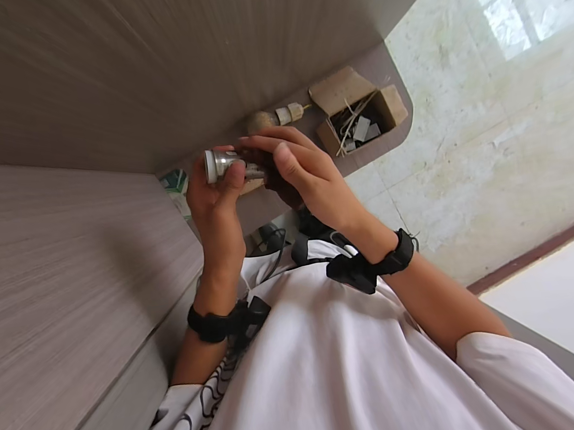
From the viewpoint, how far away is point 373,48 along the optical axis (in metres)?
0.628

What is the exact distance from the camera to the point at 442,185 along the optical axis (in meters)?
1.590

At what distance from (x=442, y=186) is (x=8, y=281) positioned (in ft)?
6.008

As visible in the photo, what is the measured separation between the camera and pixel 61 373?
0.212 meters

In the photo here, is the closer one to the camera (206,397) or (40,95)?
(40,95)

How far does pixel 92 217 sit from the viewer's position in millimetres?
343

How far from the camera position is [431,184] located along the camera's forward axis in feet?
5.190

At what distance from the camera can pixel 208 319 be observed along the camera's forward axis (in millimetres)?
315

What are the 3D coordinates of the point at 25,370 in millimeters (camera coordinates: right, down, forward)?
(-193, 115, 191)

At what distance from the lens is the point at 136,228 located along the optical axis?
424mm

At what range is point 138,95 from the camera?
278mm

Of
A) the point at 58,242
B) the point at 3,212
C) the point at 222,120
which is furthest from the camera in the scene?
the point at 222,120

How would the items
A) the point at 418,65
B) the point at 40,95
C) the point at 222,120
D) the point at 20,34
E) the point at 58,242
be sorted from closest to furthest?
the point at 20,34 → the point at 40,95 → the point at 58,242 → the point at 222,120 → the point at 418,65

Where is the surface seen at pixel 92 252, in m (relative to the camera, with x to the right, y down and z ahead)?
(-0.233, 0.045, 0.311)

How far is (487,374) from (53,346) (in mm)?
414

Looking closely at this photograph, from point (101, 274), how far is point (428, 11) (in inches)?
78.21

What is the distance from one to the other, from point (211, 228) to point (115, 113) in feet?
0.554

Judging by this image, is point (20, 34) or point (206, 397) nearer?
point (20, 34)

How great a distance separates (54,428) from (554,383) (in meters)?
0.429

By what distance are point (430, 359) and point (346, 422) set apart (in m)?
0.136

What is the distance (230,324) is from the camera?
0.330m

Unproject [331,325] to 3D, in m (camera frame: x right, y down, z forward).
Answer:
(0.050, 0.126, 0.295)

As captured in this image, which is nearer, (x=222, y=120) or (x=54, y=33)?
(x=54, y=33)
